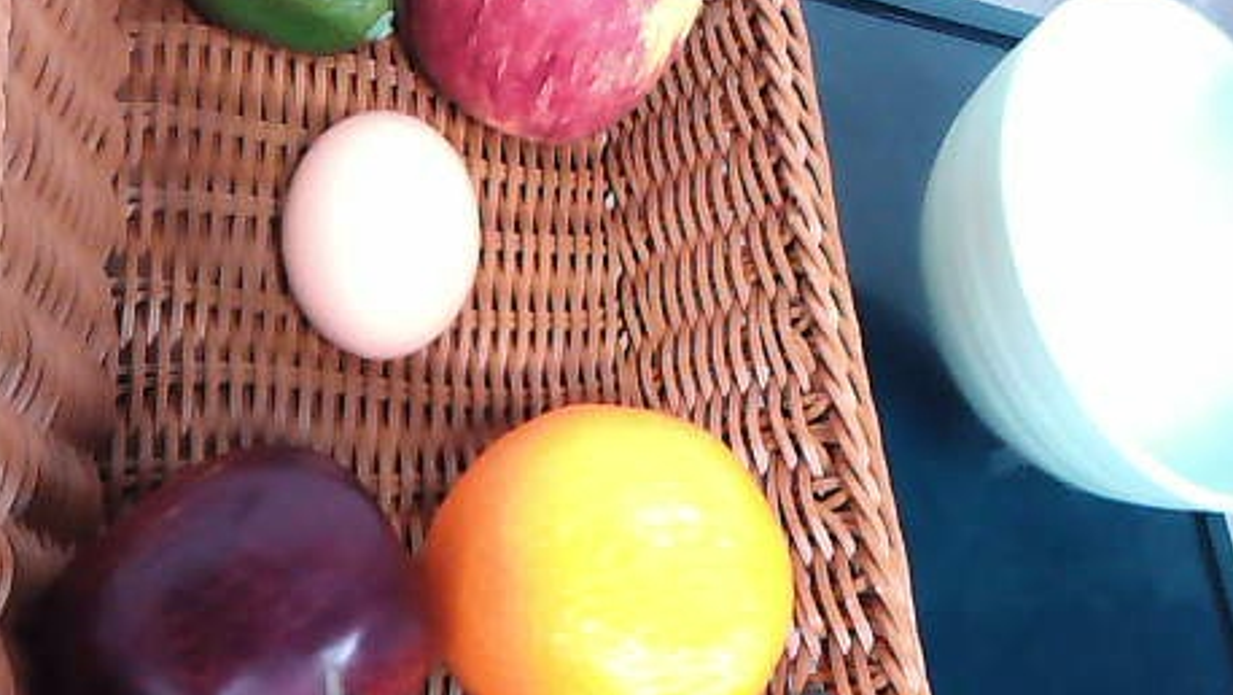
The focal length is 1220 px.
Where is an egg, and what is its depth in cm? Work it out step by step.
Position in the image: (378, 230)
Edges: (380, 114), (380, 356)
Apparent size = 356 − 114 = 242 px
Actual size ≈ 5.5 cm
Distance = focal length × actual size / apparent size = 1220 × 5.5 / 242 = 27.7 cm
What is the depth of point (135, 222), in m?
0.284
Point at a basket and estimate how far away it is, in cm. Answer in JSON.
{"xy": [109, 332], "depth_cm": 26.7}
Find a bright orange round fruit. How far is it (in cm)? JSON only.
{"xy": [607, 558], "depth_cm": 23.5}
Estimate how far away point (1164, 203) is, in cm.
37.4
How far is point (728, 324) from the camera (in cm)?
30.7
